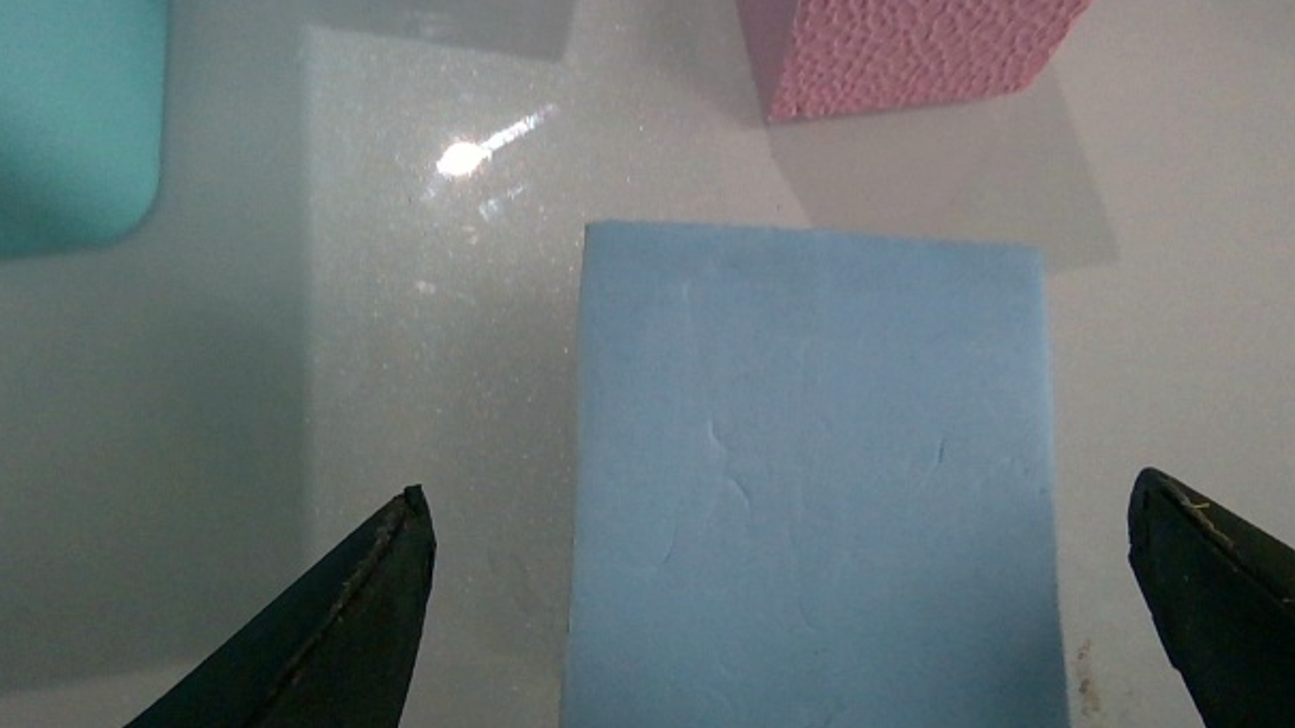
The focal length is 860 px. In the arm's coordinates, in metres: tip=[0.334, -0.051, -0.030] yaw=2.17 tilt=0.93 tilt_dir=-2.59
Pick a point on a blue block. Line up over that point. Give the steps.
Blue block: at (814, 418)
Spot straight below the gripper: (754, 479)
Gap right in the image: about 0.006 m
Gap up in the image: about 0.005 m
Image right, in the arm's axes = (cos(yaw), sin(yaw)) = (cos(2.17), sin(2.17)) = (-0.564, 0.826)
Image up, in the arm's axes = (-sin(yaw), cos(yaw)) = (-0.826, -0.564)
Move = gap right * image right + gap up * image up = 0.006 * (-0.564, 0.826) + 0.005 * (-0.826, -0.564) = (-0.008, 0.002) m
Target = tip + move = (0.334, -0.051) + (-0.008, 0.002) = (0.326, -0.049) m
Length of the move = sqrt((-0.008)^2 + 0.002^2) = 0.008 m
Lined up before moving (within 0.02 m)? 0.008 < 0.02, so yes
